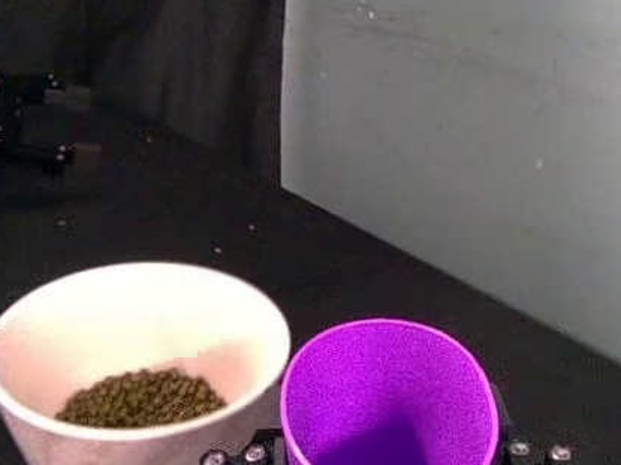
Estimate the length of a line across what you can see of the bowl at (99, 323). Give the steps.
True span ≈ 12.7 cm
Opposite edges: (21, 451), (282, 314)
Span in the image = √((282 - 21)² + (451 - 314)²) = 295 px
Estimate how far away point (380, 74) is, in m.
0.917
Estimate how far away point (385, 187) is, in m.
0.953
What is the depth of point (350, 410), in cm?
16.3
